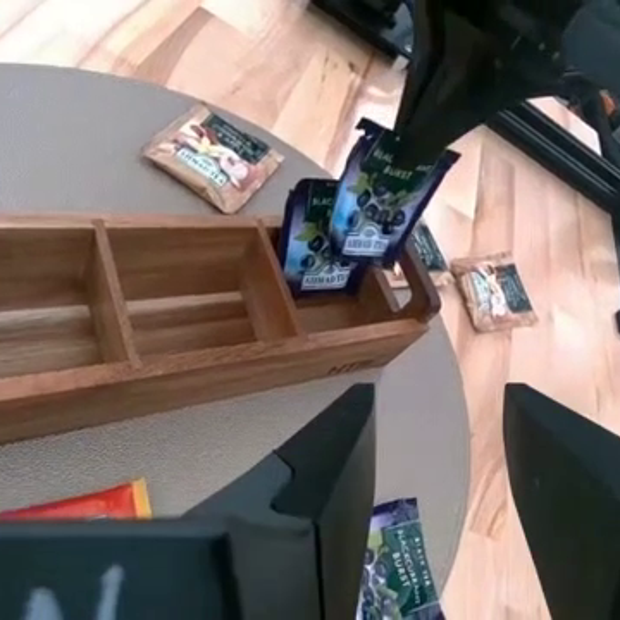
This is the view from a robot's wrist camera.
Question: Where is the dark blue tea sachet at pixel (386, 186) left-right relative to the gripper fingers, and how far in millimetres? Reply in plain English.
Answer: Close to 13 mm to the left.

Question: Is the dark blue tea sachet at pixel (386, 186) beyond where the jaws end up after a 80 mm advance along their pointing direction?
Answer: Yes

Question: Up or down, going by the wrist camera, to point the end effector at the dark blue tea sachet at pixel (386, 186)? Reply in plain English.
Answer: Up, as the camera sees it.

